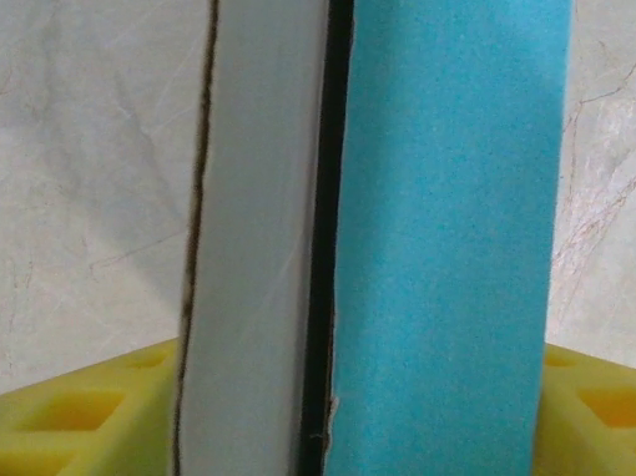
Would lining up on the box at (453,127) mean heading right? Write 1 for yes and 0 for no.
1

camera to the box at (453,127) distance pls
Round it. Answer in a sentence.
It's 6cm away.

